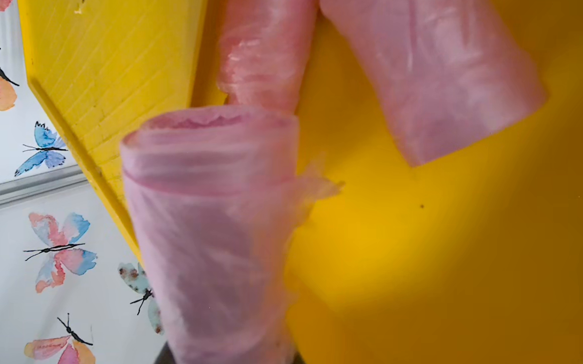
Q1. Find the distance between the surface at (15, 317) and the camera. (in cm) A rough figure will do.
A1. approx. 49 centimetres

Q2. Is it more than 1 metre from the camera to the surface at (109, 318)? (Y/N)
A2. N

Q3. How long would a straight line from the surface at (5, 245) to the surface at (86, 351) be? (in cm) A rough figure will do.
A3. approx. 23 centimetres

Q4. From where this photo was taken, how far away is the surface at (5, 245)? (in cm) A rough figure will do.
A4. approx. 51 centimetres

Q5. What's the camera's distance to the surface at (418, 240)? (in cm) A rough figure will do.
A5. approx. 15 centimetres

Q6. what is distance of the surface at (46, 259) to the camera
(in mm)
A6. approx. 546 millimetres

